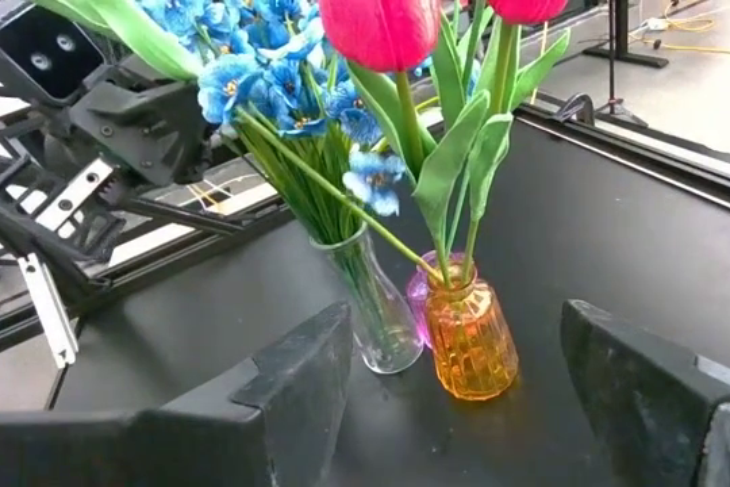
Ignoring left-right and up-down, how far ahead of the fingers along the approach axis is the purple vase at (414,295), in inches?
9.2 in
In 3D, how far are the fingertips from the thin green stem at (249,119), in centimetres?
17.1 cm
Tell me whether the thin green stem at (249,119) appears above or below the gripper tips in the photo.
above
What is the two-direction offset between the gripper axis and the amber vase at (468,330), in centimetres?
2.0 cm to the right and 11.0 cm down
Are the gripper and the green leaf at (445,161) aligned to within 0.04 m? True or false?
true
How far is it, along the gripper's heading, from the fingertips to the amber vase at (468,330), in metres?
0.174 m
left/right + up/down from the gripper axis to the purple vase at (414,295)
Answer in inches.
0.8 in to the left and 4.4 in down
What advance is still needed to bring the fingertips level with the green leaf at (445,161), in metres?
0.125 m
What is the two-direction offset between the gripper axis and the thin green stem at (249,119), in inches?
3.9 in to the left and 1.5 in up
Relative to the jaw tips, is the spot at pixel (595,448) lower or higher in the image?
lower
